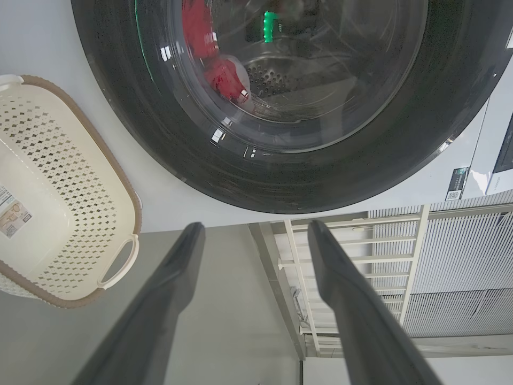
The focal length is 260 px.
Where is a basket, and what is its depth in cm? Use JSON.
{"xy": [74, 176], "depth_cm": 48.2}
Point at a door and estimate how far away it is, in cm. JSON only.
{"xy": [394, 149], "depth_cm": 36.3}
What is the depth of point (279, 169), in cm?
41.7
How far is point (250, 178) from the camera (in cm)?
42.5
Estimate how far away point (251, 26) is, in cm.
38.6
